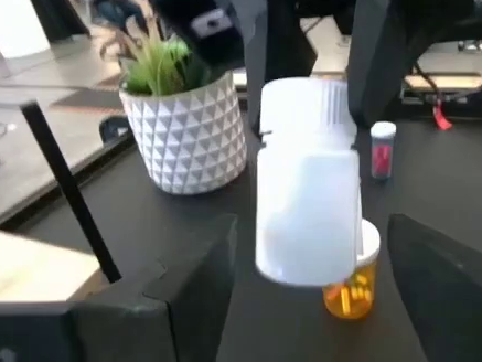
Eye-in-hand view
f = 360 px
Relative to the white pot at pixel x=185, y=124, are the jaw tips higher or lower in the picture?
Lower

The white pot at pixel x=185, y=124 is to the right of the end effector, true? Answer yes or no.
No

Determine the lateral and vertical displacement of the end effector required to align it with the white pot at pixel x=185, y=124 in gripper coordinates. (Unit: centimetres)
left: 11.3, down: 3.2

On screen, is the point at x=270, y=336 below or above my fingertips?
Below

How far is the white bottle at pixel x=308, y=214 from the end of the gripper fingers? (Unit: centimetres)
0.6

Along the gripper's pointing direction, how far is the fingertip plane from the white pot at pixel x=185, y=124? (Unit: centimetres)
27.6

